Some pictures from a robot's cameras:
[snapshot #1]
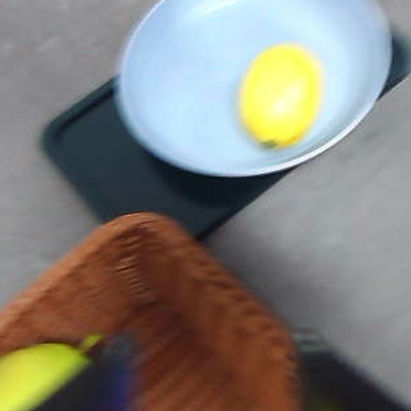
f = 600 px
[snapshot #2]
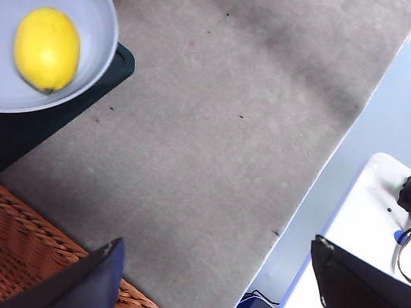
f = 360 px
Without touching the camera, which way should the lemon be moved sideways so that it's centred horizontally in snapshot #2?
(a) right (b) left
(a)
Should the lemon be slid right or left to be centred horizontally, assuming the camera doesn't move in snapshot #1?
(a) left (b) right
(a)
